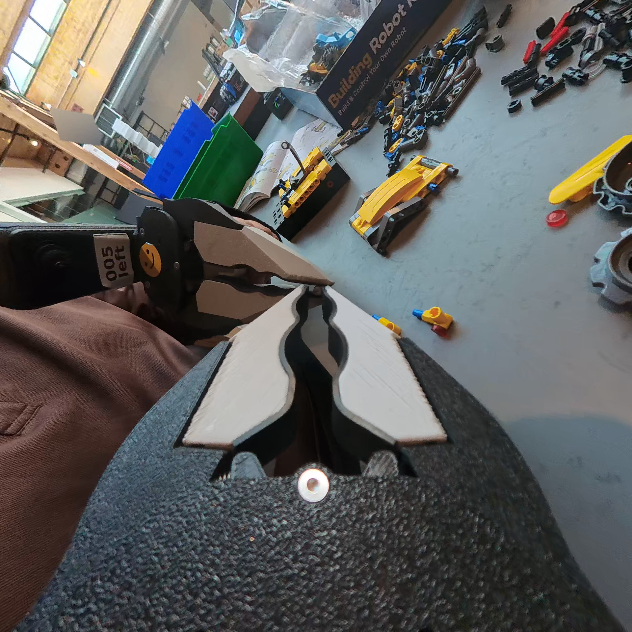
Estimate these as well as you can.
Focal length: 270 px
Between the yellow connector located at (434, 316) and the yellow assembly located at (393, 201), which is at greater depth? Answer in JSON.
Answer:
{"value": "yellow assembly"}
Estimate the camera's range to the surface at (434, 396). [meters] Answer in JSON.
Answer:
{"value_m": 0.075}
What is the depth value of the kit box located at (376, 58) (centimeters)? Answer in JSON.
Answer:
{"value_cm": 31.4}
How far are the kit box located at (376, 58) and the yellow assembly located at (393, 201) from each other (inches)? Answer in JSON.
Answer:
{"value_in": 9.4}
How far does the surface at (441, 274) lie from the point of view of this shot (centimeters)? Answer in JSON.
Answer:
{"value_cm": 17.0}
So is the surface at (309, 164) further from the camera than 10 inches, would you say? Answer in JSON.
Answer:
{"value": true}
